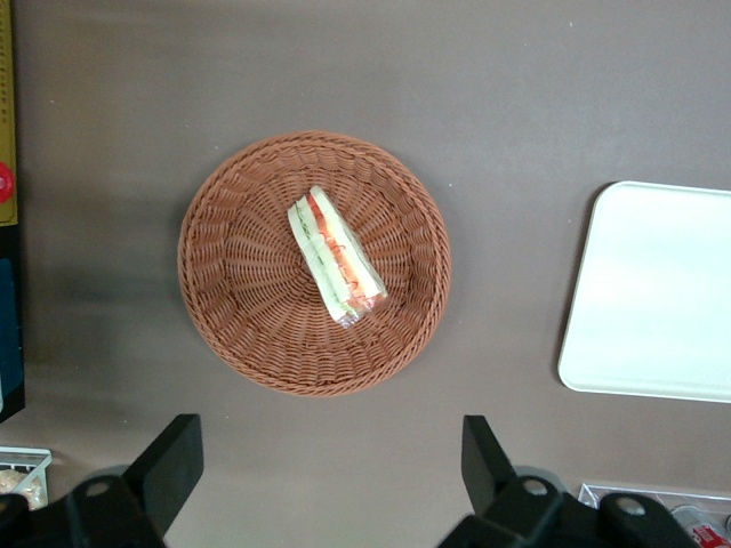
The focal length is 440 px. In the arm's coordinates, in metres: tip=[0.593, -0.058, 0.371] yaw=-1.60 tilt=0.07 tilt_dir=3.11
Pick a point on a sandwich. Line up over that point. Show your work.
Sandwich: pixel (335, 256)
Going straight down, the gripper lands at: (354, 269)
Gap right in the picture ≈ -0.018 m
Gap up in the picture ≈ 0.010 m
Picture right, in the arm's axes = (cos(yaw), sin(yaw)) = (cos(-1.60), sin(-1.60)) = (-0.029, -1.000)
Picture up, in the arm's axes = (-sin(yaw), cos(yaw)) = (1.000, -0.029)
Move = gap right * picture right + gap up * picture up = -0.018 * (-0.029, -1.000) + 0.010 * (1.000, -0.029) = (0.011, 0.018) m
Goal = tip + move = (0.593, -0.058) + (0.011, 0.018) = (0.604, -0.040) m
Length of the move = sqrt(0.011^2 + 0.018^2) = 0.021 m
Lined up already (within 0.02 m)? 0.021 >= 0.02, so no
